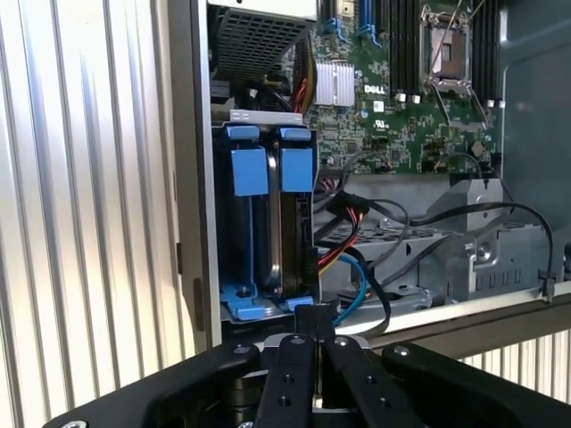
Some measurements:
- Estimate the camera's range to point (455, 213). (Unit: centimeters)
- Around 33.7 centimeters.
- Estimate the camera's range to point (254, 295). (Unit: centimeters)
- Around 23.9 centimeters.
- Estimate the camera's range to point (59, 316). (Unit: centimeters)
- Around 32.2 centimeters.
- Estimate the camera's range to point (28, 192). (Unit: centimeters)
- Around 30.6 centimeters.
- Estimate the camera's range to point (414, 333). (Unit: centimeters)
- Around 24.0 centimeters.
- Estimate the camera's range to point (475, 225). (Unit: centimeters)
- Around 34.8 centimeters.
